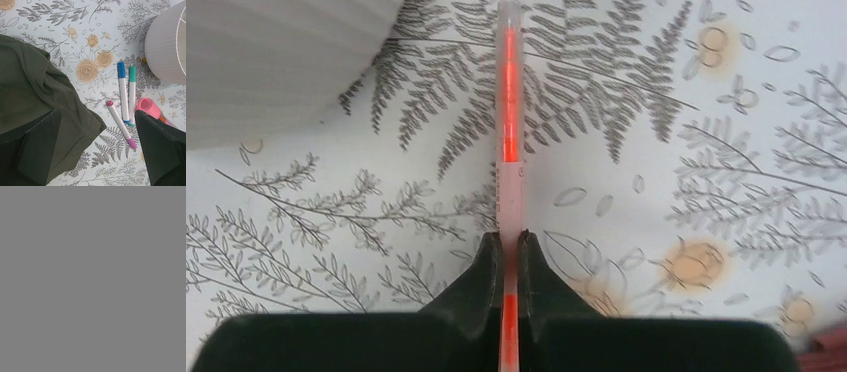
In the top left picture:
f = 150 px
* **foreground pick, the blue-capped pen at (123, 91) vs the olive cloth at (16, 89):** olive cloth
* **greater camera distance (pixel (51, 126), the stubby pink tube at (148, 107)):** stubby pink tube at (148, 107)
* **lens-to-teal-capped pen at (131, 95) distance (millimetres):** 301
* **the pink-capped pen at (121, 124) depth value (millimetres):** 301
